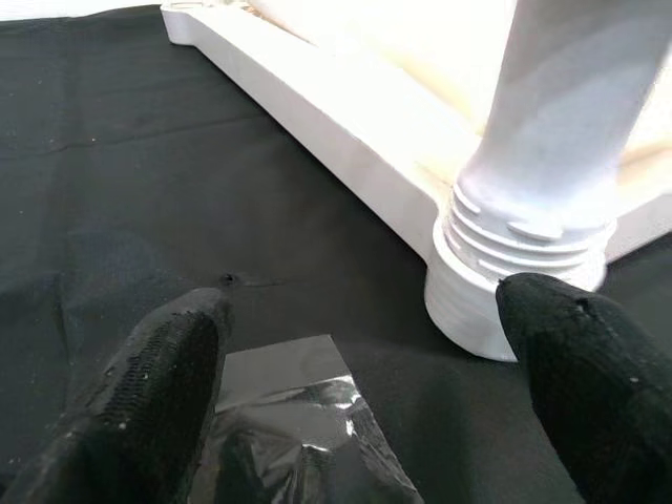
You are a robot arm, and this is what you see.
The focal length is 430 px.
depth order pixel column 194, row 196 vs pixel column 502, row 117 - farther: Pixel column 194, row 196
spatial distance pixel column 95, row 268 to pixel column 502, row 117: 7.6 in
est. distance pixel column 65, row 273 to pixel column 194, row 196: 3.1 in
